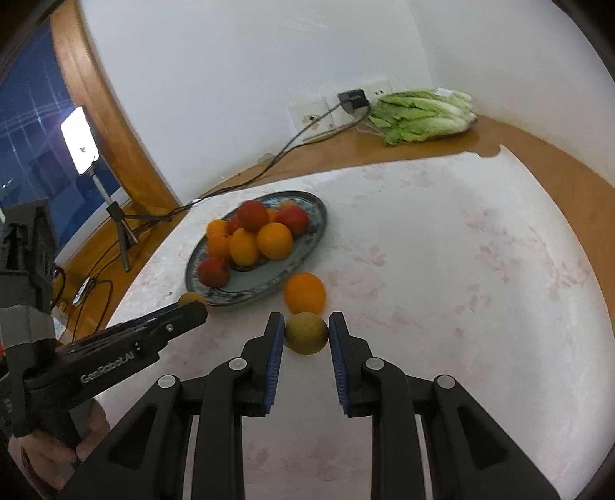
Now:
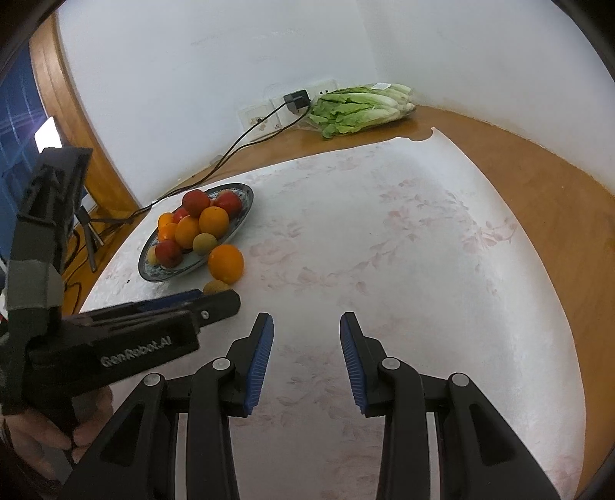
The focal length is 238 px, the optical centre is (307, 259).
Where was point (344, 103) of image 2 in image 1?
[407, 108]
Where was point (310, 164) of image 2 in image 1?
[379, 174]
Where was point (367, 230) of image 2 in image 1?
[459, 266]
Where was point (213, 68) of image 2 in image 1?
[260, 60]
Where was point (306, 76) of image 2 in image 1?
[357, 74]
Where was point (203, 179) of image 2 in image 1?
[252, 180]
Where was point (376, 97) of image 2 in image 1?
[441, 105]
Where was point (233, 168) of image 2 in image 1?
[285, 169]
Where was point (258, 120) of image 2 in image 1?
[311, 119]
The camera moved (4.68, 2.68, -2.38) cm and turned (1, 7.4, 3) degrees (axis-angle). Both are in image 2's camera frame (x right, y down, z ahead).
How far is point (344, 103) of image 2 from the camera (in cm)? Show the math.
In image 1: (407, 108)
Lens distortion: too large to triangulate
Depth ≈ 38.4 cm
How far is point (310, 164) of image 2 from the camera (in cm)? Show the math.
In image 1: (379, 174)
Lens distortion: too large to triangulate
Depth ≈ 32.7 cm
